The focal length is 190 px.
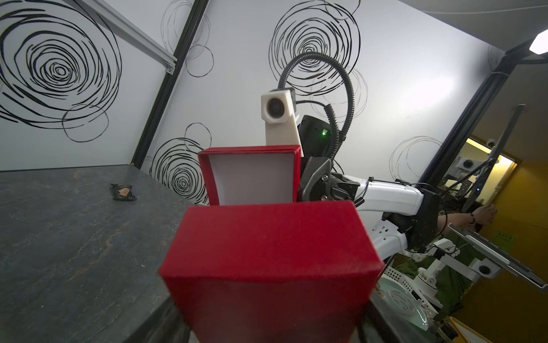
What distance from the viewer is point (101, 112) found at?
1.976 feet

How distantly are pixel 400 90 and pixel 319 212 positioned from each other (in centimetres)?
76.9

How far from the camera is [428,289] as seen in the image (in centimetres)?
103.9

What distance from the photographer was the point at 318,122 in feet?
0.96

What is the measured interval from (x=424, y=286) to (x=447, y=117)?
89.1 cm

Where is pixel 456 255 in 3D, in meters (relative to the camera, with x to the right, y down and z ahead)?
(0.629, 0.263, 0.652)

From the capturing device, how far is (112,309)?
309mm

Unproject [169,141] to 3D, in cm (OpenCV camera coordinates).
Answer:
(-42.7, -12.6, 80.2)

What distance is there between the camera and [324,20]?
2.233ft

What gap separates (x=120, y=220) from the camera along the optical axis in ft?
1.58

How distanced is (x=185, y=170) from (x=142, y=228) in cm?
34.0

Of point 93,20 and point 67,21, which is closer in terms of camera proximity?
point 67,21

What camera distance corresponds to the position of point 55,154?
21.10 inches

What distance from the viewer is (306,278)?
0.07 metres

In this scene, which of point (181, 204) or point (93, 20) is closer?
point (93, 20)

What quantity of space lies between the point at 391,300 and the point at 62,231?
37.13 inches
